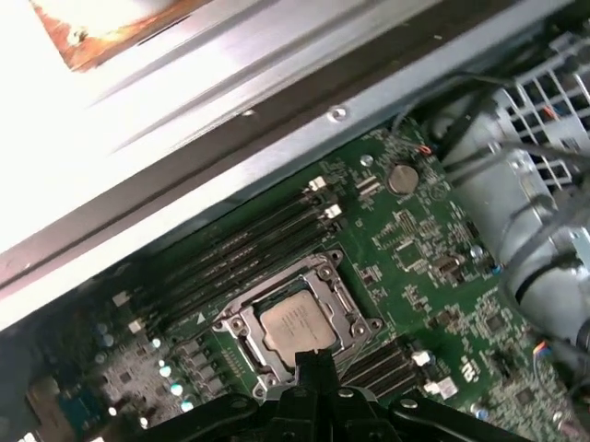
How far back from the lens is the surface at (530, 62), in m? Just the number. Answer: 0.228
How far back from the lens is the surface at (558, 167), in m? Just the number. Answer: 0.244
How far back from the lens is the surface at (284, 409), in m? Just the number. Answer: 0.099
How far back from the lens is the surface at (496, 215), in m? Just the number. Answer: 0.271
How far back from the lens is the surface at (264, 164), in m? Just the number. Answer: 0.103
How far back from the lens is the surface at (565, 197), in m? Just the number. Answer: 0.253
